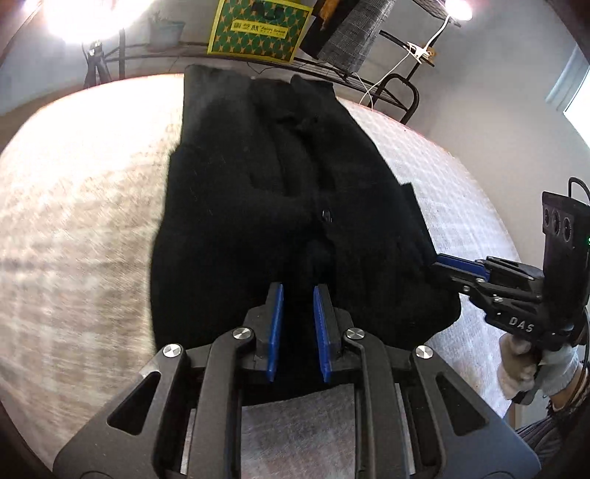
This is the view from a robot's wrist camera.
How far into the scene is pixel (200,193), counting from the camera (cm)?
Maybe 14.3 centimeters.

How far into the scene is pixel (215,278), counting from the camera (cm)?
Maybe 12.2 centimeters.

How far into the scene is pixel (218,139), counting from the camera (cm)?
Maybe 17.6 centimeters.

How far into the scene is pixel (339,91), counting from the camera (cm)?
Maybe 114.0 centimeters.

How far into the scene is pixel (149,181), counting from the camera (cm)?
Maybe 17.3 centimeters.

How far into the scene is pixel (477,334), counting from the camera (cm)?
Maybe 20.4 centimeters.

